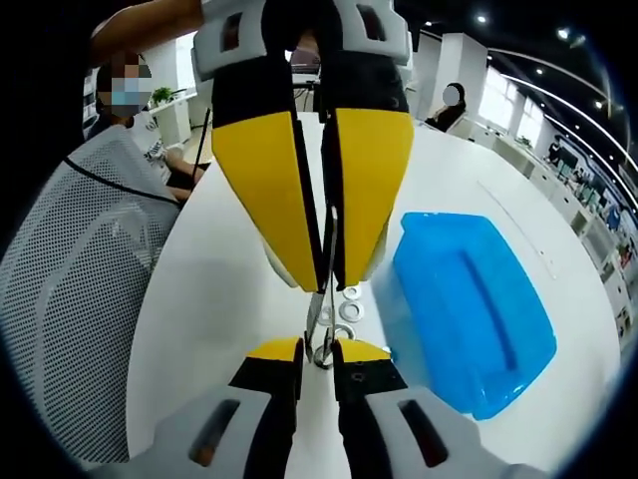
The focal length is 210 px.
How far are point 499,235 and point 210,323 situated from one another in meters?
0.280

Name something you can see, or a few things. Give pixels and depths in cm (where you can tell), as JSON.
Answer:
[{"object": "container", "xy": [478, 318], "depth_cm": 15.2}, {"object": "worktop", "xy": [214, 299], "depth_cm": 15.6}, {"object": "mesh-backed chair", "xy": [79, 248]}, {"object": "tweezers", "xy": [333, 253], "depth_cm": 5.8}]

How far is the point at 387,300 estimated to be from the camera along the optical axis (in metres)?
0.168

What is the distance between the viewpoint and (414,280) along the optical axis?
15.5 centimetres

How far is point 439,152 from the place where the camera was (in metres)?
0.484

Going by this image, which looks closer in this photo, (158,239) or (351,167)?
(351,167)

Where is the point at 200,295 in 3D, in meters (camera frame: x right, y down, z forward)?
(-0.104, 0.045, 0.157)

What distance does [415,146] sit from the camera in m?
0.481

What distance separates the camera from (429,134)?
628 millimetres

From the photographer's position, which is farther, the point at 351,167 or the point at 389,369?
the point at 389,369

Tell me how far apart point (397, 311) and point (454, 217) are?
0.342 feet

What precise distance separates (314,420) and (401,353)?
80 millimetres

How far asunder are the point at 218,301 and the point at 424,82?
4874mm

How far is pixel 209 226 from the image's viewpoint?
218mm

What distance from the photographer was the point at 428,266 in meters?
0.134

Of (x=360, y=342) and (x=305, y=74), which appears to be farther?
(x=305, y=74)

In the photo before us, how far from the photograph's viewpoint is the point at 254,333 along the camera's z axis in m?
0.141

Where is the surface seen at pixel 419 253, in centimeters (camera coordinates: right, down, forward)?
(7.3, 0.7, 14.5)
